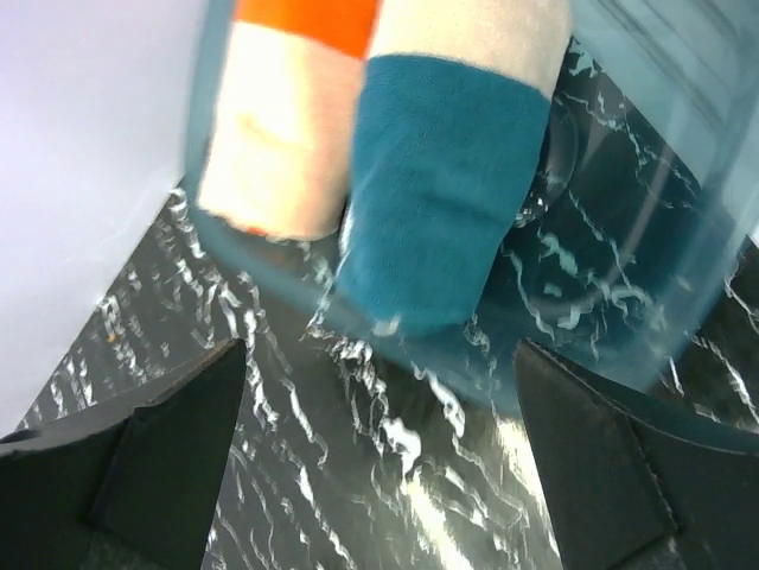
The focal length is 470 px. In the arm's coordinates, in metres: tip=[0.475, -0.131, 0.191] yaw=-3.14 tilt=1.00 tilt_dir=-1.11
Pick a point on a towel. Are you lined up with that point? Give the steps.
Towel: at (463, 71)
Going straight down, the gripper lands at: (537, 316)
Error right in the image ≈ -0.005 m
Error up in the image ≈ 0.118 m
Image right, in the arm's axes = (cos(yaw), sin(yaw)) = (cos(-3.14), sin(-3.14)) = (-1.000, -0.002)
Image up, in the arm's axes = (-sin(yaw), cos(yaw)) = (0.002, -1.000)
Move = error right × image right + error up × image up = -0.005 × (-1.000, -0.002) + 0.118 × (0.002, -1.000) = (0.005, -0.118) m
New position = tip + move = (0.475, -0.131) + (0.005, -0.118) = (0.480, -0.249) m
Length of the move = √(0.005² + (-0.118)²) = 0.118 m
Lined up (within 0.02 m)? 0.118 ≥ 0.02, so no
